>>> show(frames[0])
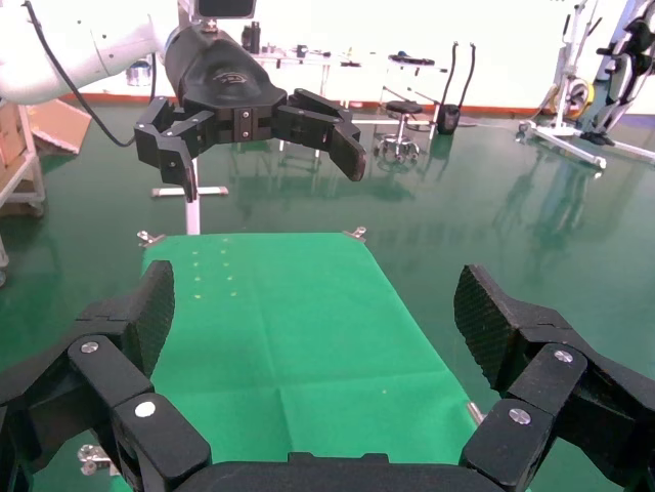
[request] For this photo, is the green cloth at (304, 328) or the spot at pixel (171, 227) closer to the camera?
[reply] It looks like the green cloth at (304, 328) is nearer.
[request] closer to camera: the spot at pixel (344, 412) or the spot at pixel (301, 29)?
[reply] Should be the spot at pixel (344, 412).
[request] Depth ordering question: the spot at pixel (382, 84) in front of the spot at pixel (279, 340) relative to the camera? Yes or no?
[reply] No.
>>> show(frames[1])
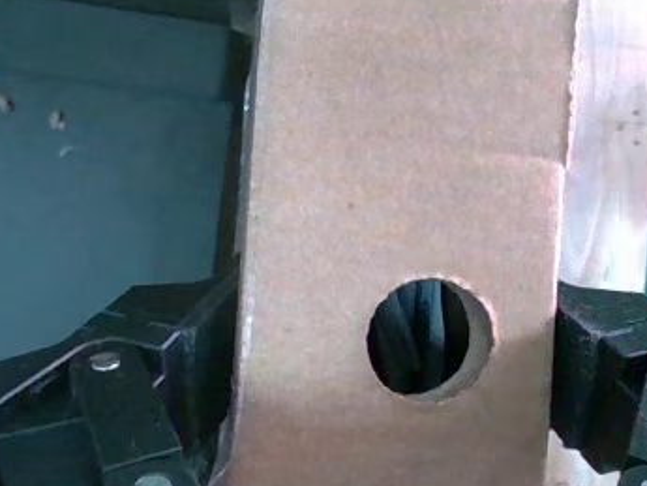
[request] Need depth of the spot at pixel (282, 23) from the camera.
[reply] Somewhere near 12.7 cm.
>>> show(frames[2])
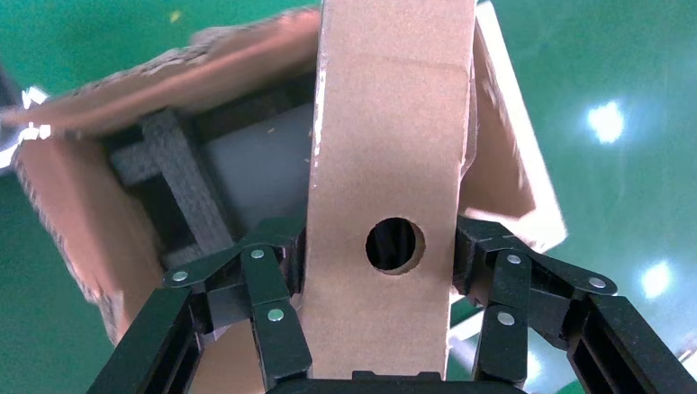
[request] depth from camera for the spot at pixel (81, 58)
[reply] Maybe 46.2 cm.
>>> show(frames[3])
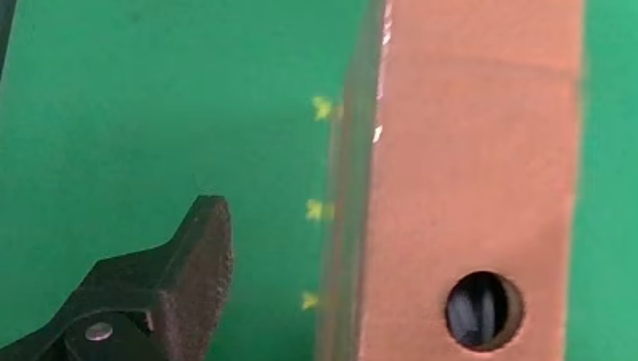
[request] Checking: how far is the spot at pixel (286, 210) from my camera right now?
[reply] 38.5 cm or so.
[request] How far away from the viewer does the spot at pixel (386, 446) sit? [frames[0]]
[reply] It's 66.3 cm away.
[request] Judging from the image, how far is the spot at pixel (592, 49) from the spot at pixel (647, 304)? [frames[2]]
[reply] ~46.8 cm
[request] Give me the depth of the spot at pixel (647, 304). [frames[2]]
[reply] The depth is 70.1 cm.
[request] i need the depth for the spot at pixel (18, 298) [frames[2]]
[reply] The depth is 49.7 cm.
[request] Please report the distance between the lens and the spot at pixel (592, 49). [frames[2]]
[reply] Looks like 59.5 cm.
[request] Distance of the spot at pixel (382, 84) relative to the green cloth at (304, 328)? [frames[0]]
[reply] It's about 270.3 cm.
